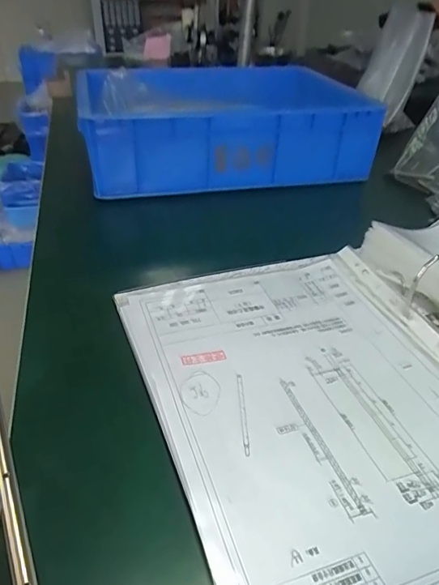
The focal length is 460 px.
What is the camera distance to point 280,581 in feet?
0.749

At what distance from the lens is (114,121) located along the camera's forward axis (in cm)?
53.6

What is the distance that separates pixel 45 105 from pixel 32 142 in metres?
0.191

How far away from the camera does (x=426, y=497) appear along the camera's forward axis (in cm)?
27.0

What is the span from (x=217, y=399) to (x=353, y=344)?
0.128 meters

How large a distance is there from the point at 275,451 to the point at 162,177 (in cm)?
40.6

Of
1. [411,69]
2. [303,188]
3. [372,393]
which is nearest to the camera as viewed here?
[372,393]

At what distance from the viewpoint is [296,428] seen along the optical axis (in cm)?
30.7

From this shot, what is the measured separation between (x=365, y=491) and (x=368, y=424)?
0.169 feet

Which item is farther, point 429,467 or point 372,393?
point 372,393

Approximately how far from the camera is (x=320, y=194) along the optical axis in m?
0.660

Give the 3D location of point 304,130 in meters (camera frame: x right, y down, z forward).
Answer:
(0.112, -0.214, 0.605)

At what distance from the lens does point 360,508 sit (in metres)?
0.262

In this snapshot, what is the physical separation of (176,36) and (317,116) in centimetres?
89.1

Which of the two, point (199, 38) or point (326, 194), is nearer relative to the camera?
point (326, 194)

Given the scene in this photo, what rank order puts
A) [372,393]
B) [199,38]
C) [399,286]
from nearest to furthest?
[372,393] → [399,286] → [199,38]

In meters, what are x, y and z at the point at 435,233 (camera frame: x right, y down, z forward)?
(0.235, -0.064, 0.497)

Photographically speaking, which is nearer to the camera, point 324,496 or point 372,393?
point 324,496

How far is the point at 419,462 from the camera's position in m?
0.289

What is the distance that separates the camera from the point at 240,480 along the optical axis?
0.271m

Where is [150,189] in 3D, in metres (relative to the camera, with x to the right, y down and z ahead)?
(-0.091, -0.135, 0.598)

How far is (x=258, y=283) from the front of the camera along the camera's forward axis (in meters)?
0.446

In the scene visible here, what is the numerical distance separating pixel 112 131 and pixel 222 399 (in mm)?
369
